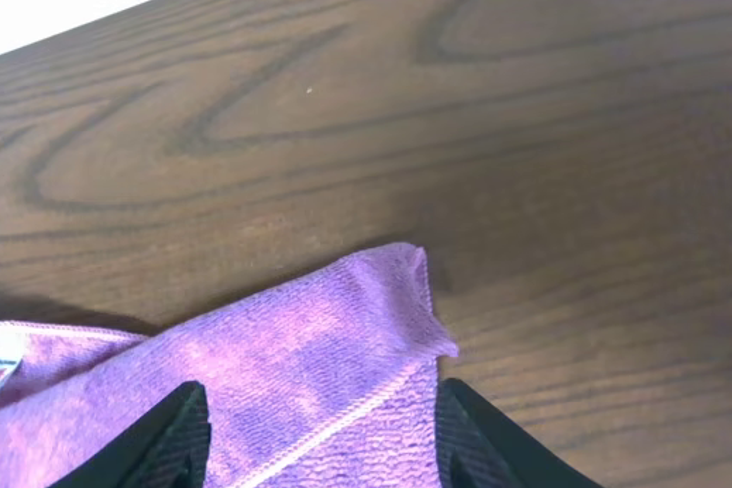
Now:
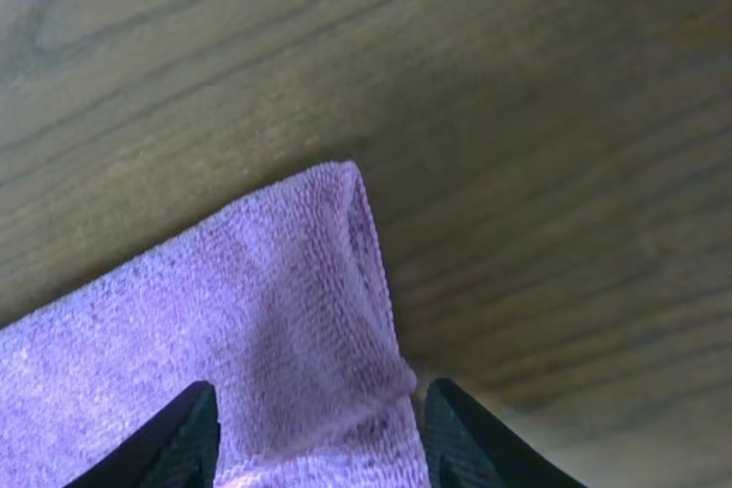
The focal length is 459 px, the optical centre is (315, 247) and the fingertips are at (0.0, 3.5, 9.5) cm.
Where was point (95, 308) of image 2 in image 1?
[249, 312]
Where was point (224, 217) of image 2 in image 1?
[342, 260]
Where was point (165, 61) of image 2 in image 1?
[299, 166]
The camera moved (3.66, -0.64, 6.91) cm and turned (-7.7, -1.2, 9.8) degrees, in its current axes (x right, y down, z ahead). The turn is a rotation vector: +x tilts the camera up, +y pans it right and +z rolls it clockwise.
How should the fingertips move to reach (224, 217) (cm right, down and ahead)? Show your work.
Match in image 1: (342, 260)
Lens distortion: small
Corrected for the turn = (342, 260) rotated by (7.7, 1.2, -9.8) degrees = (348, 193)
Shift in x = 348 - 224 = 124 px
Pixels from centre = 348 - 315 = 33 px
Depth = (focal length * move right - pixels from centre * move ahead) / shift = (459 * 3.66 - 33 * 6.91) / 124 = (1679.94 - 228.03) / 124 = 1451.91 / 124 = 11.7 cm
Right of the camera = (x - centre x) * depth / focal length = (224 - 315) * 11.7 / 459 = -2.3 cm
Down from the camera = (y - centre y) * depth / focal length = (217 - 247) * 11.7 / 459 = -0.8 cm
Offset = (right, down, depth) - fingertips = (-2.3, -0.8, 11.7) - (0.0, 3.5, 9.5) = (-2.3, -4.3, 2.2) cm
Between the fingers? no
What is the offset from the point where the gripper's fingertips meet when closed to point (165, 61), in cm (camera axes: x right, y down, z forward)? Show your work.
Match in image 1: (299, 166)
Lens distortion: small
Corrected for the turn = (299, 166) rotated by (7.7, 1.2, -9.8) degrees = (289, 104)
Shift in x = 289 - 165 = 124 px
Pixels from centre = 289 - 315 = -26 px
Depth = (focal length * move right - pixels from centre * move ahead) / shift = (459 * 3.66 - (-26) * 6.91) / 124 = (1679.94 - (-179.66)) / 124 = 1859.6 / 124 = 15.0 cm
Right of the camera = (x - centre x) * depth / focal length = (165 - 315) * 15.0 / 459 = -4.9 cm
Down from the camera = (y - centre y) * depth / focal length = (61 - 247) * 15.0 / 459 = -6.1 cm
Offset = (right, down, depth) - fingertips = (-4.9, -6.1, 15.0) - (0.0, 3.5, 9.5) = (-4.9, -9.6, 5.5) cm
Between the fingers? no
